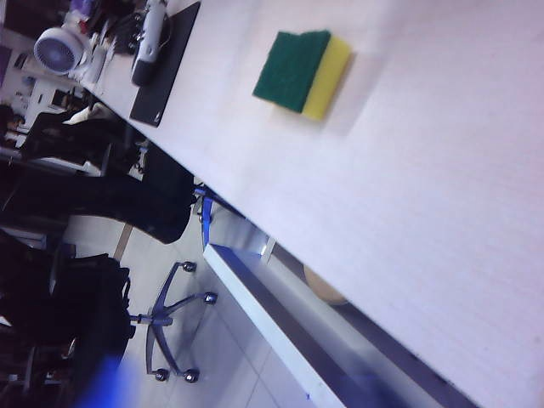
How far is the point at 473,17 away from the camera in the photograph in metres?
0.249

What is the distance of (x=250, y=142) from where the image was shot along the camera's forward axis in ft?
1.537

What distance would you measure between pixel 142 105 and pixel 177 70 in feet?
0.628

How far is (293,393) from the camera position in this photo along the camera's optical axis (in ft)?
3.827

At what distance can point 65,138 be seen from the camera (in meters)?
2.095

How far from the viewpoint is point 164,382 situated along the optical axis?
6.236 feet

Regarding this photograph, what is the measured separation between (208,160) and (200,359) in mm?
1355

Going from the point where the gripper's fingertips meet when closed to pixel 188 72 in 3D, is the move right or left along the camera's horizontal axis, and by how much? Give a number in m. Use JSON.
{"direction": "left", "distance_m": 0.171}

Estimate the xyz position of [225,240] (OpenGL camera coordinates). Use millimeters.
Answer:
(-239, -179, -1799)

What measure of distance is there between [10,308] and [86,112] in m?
1.048

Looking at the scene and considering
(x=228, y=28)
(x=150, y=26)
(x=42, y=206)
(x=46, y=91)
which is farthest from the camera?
(x=46, y=91)

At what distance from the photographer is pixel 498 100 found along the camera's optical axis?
0.722 ft

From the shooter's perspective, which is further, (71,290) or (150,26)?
(71,290)

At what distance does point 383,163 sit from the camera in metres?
0.280

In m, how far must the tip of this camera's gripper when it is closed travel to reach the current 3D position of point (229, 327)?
1.545

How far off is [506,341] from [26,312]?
1823 millimetres

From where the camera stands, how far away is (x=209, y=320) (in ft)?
5.589

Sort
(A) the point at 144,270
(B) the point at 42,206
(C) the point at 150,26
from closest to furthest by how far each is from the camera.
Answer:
(C) the point at 150,26, (B) the point at 42,206, (A) the point at 144,270

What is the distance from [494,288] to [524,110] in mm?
95

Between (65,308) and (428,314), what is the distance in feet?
5.699

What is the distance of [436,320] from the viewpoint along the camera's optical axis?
0.708 feet

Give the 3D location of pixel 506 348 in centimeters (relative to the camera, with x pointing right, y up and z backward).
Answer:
(10.9, -6.9, -18.3)

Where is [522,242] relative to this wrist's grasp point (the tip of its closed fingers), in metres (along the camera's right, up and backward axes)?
(0.129, 0.018, -0.094)

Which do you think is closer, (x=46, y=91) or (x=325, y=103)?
(x=325, y=103)

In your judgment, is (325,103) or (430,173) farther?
(325,103)

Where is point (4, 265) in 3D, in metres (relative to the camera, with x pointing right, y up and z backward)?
(-1.089, -0.252, -1.550)

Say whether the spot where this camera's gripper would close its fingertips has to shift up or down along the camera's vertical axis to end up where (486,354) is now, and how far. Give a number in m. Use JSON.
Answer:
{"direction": "down", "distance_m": 0.037}
